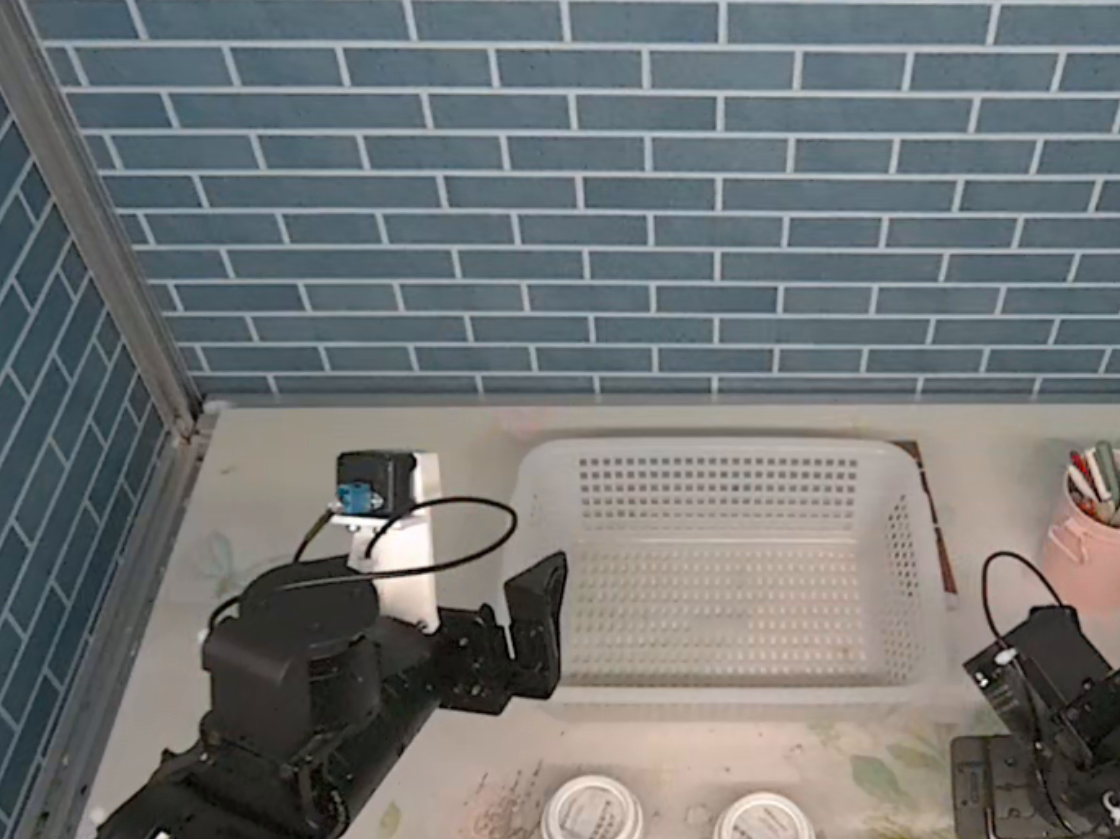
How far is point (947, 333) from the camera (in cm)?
120.6
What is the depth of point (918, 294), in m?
1.163
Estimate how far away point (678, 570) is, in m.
1.098
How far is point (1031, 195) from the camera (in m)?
1.075
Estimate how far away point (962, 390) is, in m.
1.272
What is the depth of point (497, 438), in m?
1.214
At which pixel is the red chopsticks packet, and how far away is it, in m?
(934, 503), 1.137 m
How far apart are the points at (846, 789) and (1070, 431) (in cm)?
47.3
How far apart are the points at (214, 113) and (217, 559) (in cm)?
39.4
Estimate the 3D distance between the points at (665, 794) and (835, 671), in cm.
18.3
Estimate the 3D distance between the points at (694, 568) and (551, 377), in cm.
29.0
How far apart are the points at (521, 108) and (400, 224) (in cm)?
17.0
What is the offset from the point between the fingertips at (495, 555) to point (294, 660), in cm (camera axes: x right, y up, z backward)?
-4.0, -3.3, 22.6
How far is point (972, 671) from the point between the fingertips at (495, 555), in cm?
28.4
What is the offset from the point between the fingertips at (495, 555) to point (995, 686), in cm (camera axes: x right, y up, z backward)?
28.6, -7.2, 3.3
